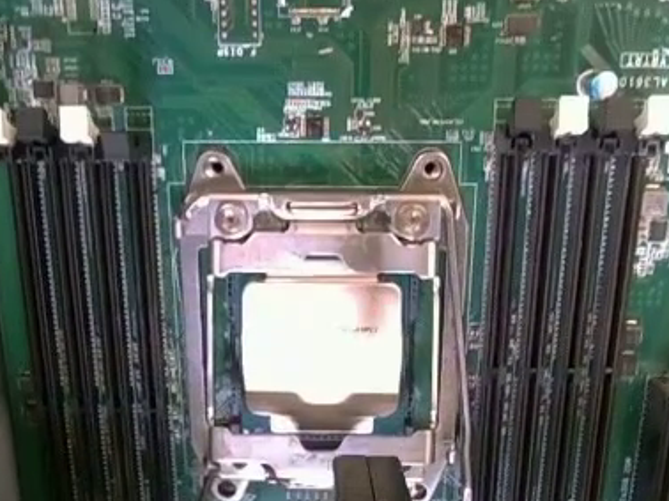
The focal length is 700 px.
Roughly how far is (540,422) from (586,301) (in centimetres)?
3.6

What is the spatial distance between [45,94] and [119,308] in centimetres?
5.9

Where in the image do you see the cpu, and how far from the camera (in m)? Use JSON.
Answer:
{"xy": [322, 344], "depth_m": 0.185}

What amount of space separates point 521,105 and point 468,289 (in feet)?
0.168

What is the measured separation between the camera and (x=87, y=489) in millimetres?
202

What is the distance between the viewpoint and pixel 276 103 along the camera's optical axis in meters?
0.178

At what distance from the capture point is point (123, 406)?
195 mm

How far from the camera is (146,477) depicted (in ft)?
0.661

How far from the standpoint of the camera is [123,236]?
0.605 ft

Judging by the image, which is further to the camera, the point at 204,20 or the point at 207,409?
the point at 207,409

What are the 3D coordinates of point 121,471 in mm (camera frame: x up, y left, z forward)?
(-65, 63, 200)

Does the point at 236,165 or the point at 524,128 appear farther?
the point at 236,165

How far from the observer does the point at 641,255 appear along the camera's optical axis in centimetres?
18.7

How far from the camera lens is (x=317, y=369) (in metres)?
0.186

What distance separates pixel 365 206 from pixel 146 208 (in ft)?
0.188

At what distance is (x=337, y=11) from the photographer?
0.172 meters

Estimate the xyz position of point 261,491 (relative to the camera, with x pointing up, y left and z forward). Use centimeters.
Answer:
(-7.1, 2.2, 20.3)
